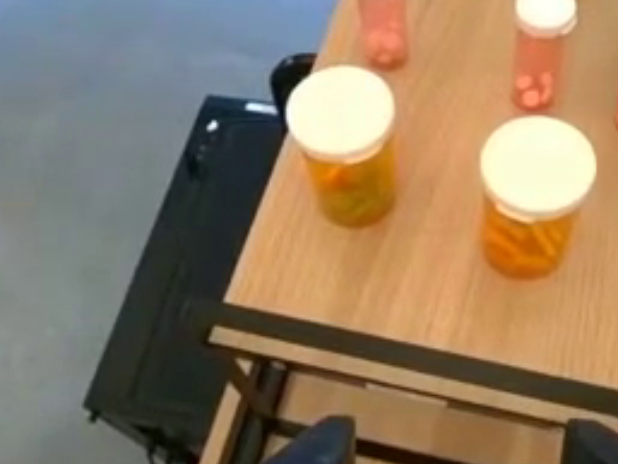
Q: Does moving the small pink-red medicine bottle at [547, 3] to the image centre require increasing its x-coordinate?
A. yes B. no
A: B.
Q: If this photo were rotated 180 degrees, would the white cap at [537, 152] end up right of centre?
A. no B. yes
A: A.
